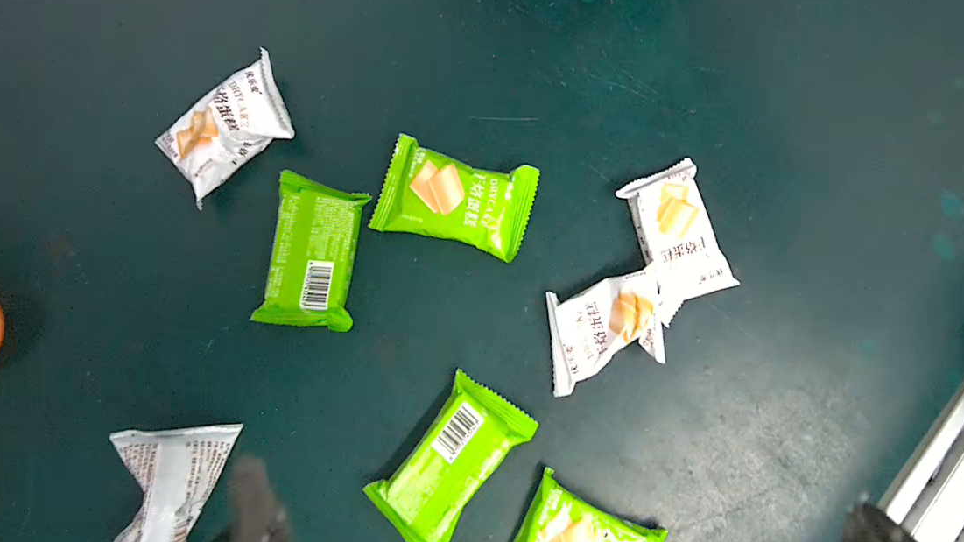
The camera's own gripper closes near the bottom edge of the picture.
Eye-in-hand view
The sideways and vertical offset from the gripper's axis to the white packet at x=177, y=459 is 0.188 m to the left and 0.143 m down.
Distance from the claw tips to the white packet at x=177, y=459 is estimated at 0.274 m.
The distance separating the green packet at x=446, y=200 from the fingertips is 0.256 m.
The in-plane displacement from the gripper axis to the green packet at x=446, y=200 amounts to 0.069 m to the left and 0.062 m down.
